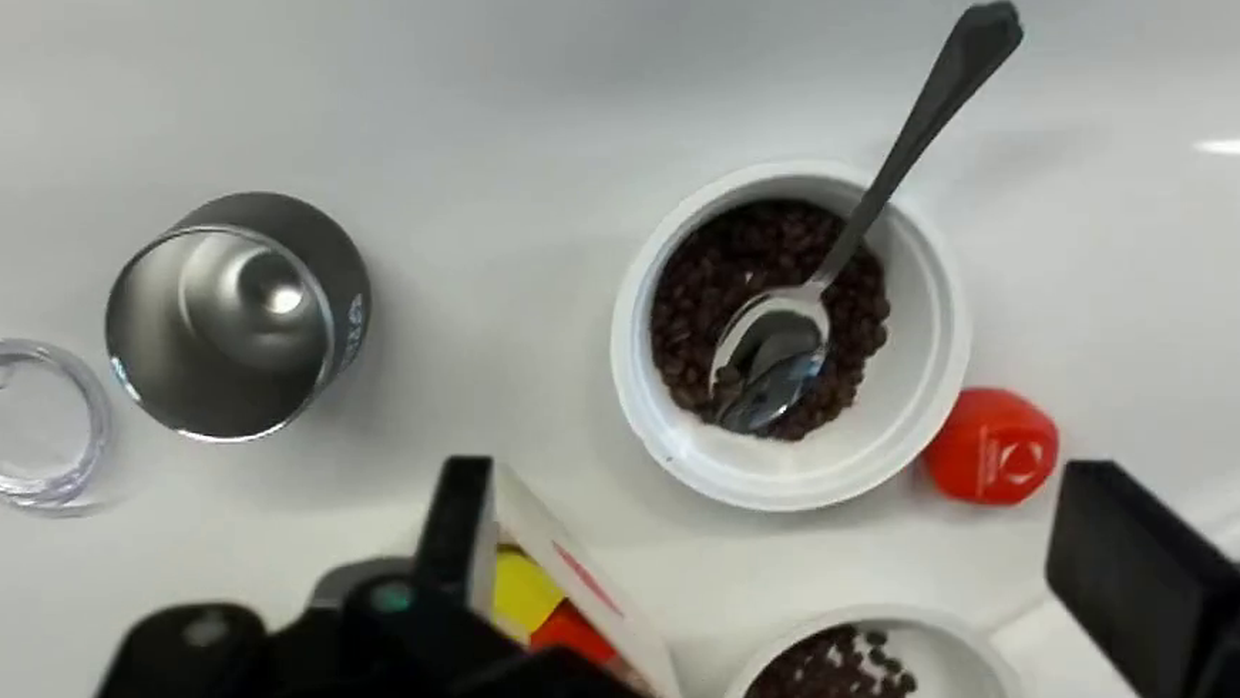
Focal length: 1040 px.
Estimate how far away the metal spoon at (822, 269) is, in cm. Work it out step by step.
Actual span ≈ 20.6 cm
Endpoints: (724, 427), (988, 3)
Span in pixels = √((988 − 724)² + (427 − 3)²) = 499 px
Depth = focal length × actual span / span in pixels = 1040 × 20.6 / 499 = 42.9 cm
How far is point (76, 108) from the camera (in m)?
0.453
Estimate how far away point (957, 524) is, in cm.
52.6
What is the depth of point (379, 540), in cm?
51.4
